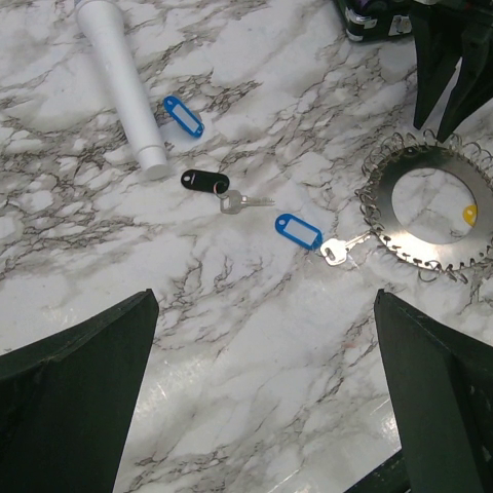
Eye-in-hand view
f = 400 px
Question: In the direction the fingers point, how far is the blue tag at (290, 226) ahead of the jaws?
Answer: 18.3 cm.

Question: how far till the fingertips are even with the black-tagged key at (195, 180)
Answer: 22.5 cm.

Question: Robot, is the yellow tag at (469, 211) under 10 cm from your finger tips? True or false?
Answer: False.

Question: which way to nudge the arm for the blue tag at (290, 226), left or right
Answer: Right.

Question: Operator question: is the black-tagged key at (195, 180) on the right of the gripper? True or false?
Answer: False.

